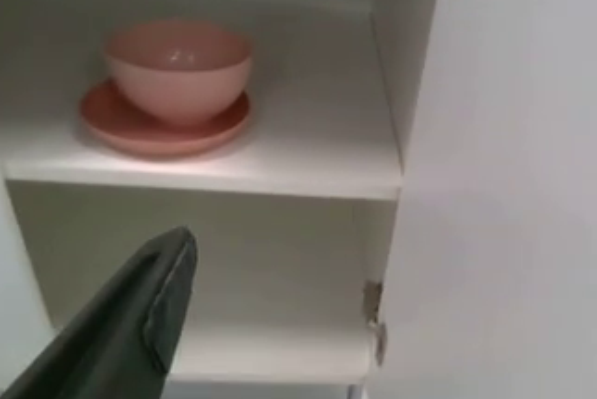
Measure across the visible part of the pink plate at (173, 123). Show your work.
Real size: about 15.2 cm
Edges: (81, 114), (241, 131)
Apparent size = sqrt((241 - 81)^2 + (131 - 114)^2) = 161 px
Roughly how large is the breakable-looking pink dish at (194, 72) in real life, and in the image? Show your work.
Real size: about 12.3 cm
Edges: (112, 72), (249, 72)
Apparent size = 249 - 112 = 137 px
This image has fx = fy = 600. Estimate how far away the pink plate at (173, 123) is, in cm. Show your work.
Distance from the camera = focal length * real size / apparent size = 600 * 15.2 / 161 = 56.6 cm
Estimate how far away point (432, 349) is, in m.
0.52
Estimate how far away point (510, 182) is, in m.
0.37
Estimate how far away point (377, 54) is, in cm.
76.7
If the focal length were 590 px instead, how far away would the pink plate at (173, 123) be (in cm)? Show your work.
Distance from the camera = focal length * real size / apparent size = 590 * 15.2 / 161 = 55.7 cm
